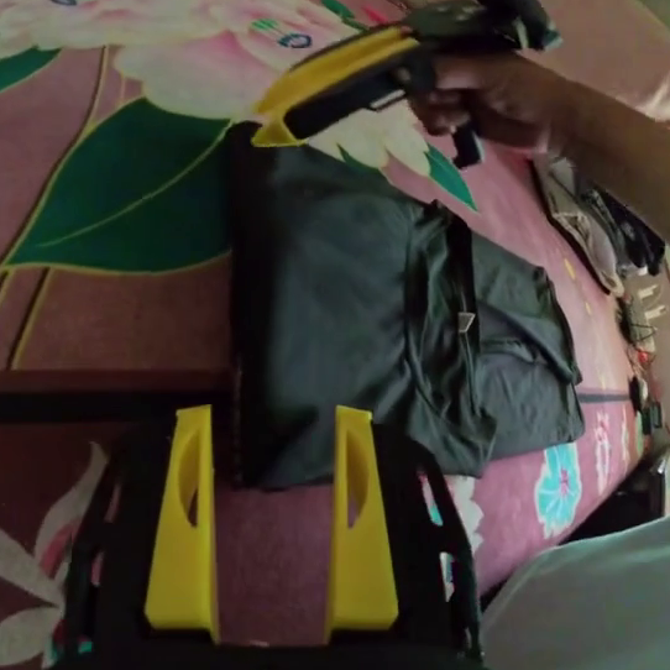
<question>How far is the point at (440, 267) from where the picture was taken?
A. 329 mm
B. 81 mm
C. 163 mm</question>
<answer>A</answer>
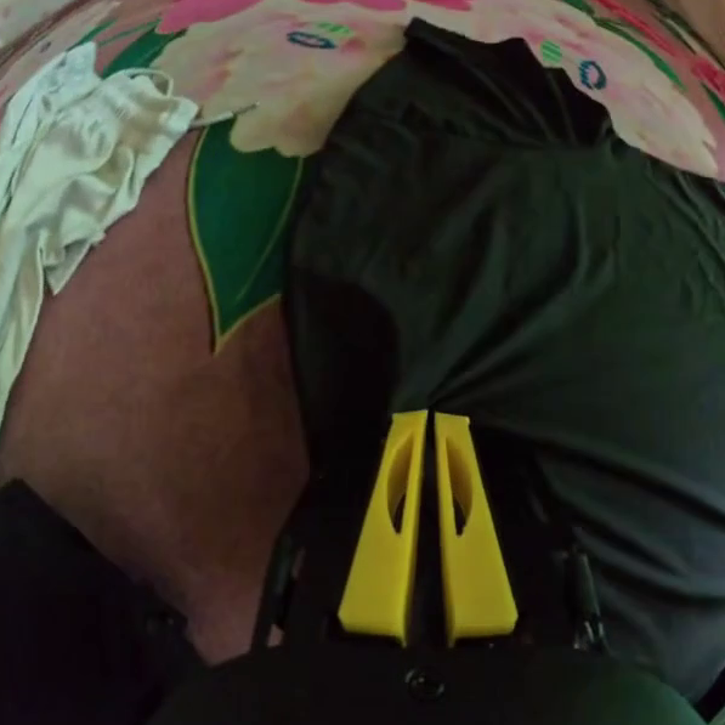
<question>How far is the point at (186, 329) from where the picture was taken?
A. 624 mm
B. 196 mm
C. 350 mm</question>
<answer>B</answer>
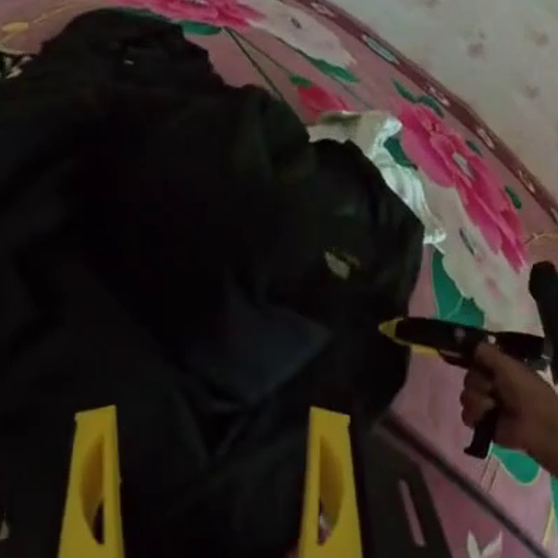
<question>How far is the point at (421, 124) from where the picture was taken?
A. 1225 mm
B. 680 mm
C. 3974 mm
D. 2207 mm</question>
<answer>A</answer>
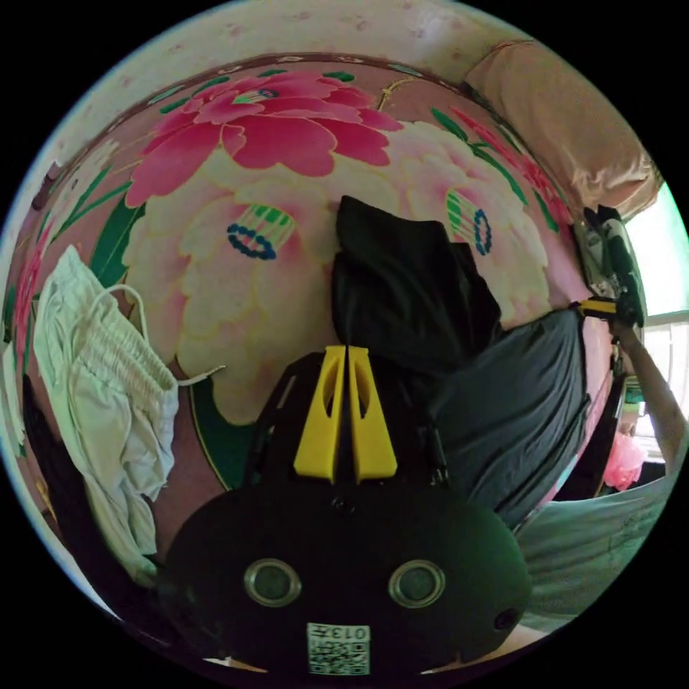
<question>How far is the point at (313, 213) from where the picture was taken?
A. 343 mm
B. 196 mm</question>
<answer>B</answer>
